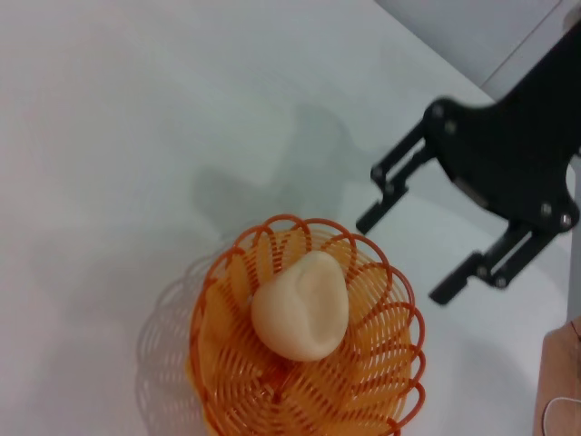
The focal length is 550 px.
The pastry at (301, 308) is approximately 0.062 m in width.
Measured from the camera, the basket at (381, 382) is 0.328 m away.
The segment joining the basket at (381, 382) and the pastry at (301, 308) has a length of 0.067 m.
